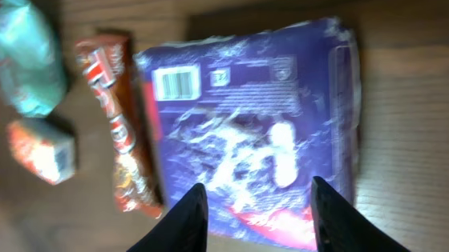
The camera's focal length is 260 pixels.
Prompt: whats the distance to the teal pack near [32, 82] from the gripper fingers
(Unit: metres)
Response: The teal pack near [32, 82] is 0.267 metres away.

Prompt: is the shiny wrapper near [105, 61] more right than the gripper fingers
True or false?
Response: false

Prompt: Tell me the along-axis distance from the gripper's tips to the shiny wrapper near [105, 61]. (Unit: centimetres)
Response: It's 13.9 centimetres.

